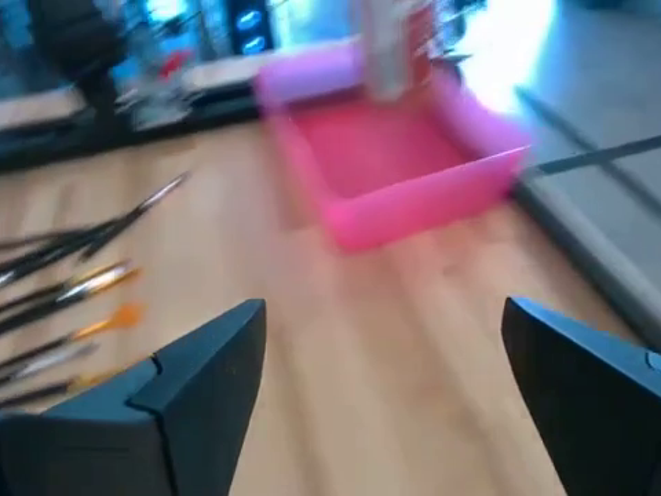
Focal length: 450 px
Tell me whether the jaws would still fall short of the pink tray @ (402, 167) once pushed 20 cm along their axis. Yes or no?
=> Yes
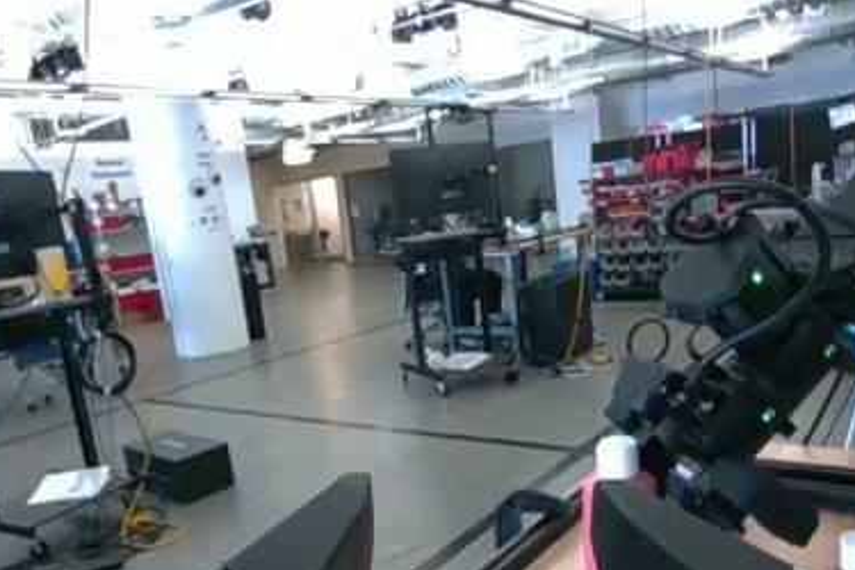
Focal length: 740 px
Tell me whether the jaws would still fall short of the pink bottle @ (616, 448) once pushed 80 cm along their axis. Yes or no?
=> No
